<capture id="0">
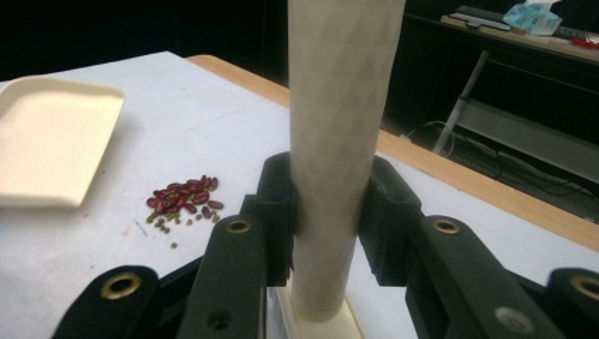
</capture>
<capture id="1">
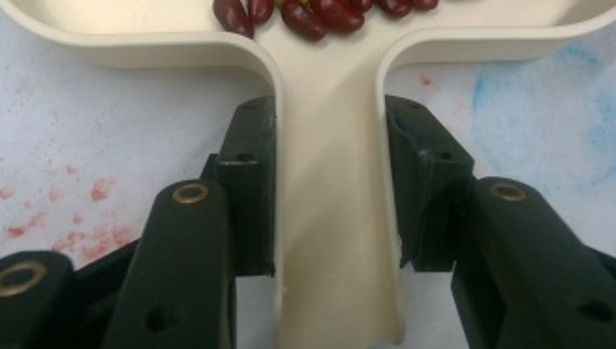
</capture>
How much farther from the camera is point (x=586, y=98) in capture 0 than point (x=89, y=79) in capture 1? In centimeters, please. 112.0
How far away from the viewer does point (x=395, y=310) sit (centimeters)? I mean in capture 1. 9.3
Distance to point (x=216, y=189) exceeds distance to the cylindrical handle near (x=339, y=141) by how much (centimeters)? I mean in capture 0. 25.2
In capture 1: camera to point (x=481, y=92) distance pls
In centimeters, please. 11.8
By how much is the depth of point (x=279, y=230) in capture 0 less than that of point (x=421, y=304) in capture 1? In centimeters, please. 2.8
